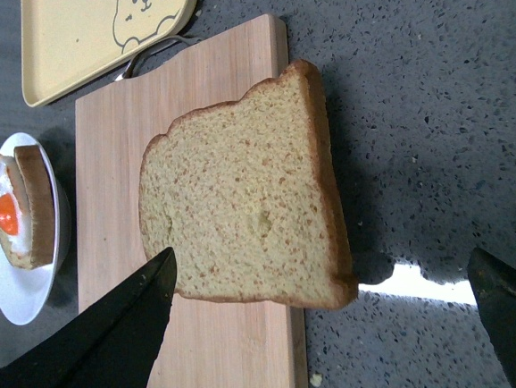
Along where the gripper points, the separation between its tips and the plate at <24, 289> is 190 mm.
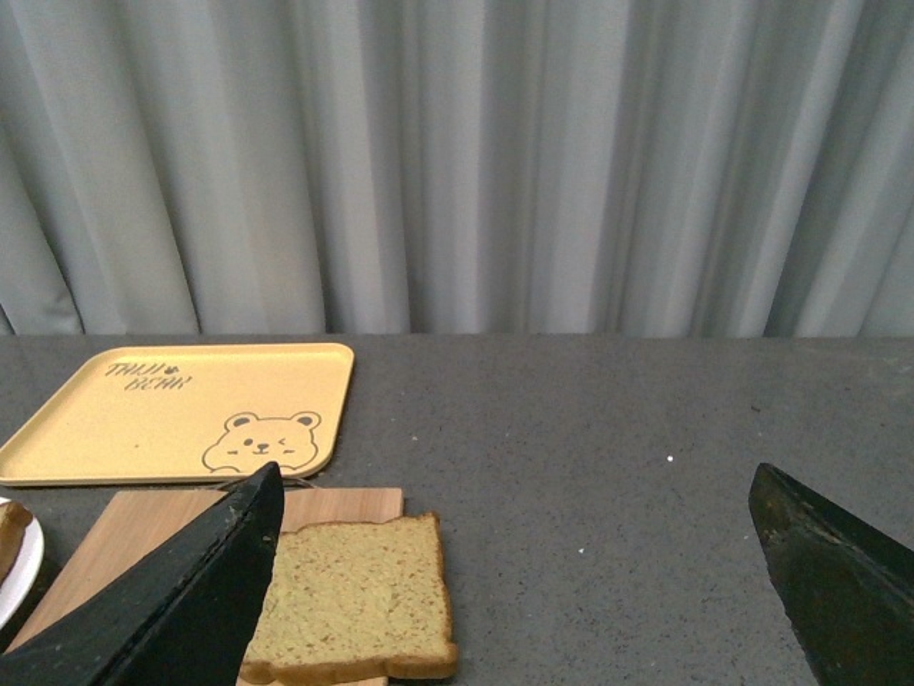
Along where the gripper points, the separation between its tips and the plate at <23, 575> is 180 mm.
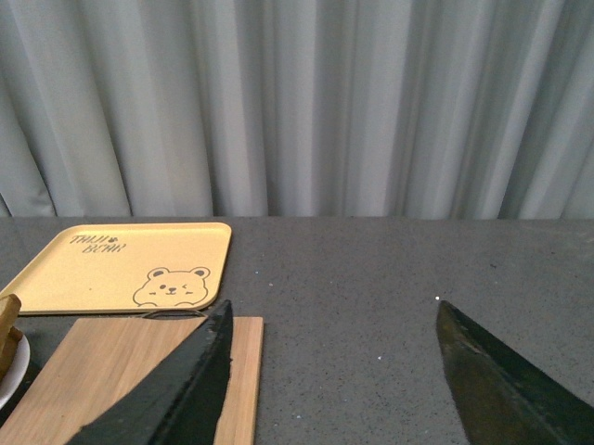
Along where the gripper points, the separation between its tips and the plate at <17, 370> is 184 mm.
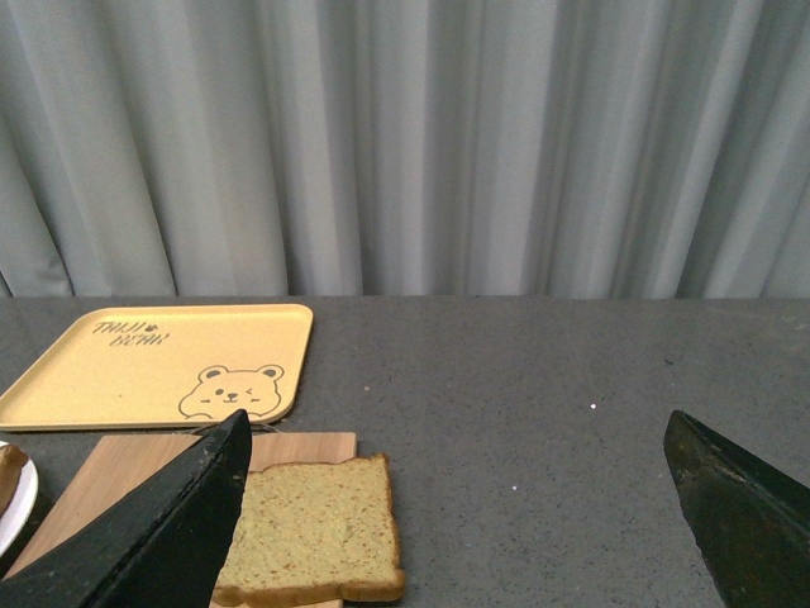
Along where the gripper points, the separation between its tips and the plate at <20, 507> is 182 mm.
